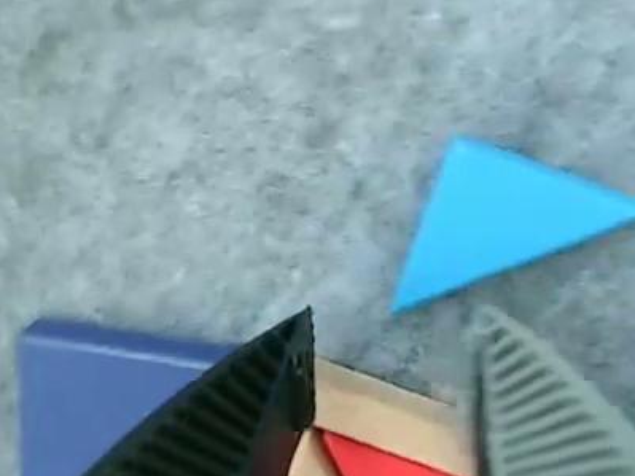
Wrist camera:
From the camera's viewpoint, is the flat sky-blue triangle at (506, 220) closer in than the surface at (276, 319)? yep
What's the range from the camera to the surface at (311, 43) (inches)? around 4.8 in
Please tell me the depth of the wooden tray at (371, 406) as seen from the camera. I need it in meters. around 0.135 m
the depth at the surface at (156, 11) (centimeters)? around 12.5 cm
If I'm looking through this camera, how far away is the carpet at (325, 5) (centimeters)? around 12.0 cm
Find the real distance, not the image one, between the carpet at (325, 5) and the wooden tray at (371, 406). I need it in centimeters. around 7.3 cm
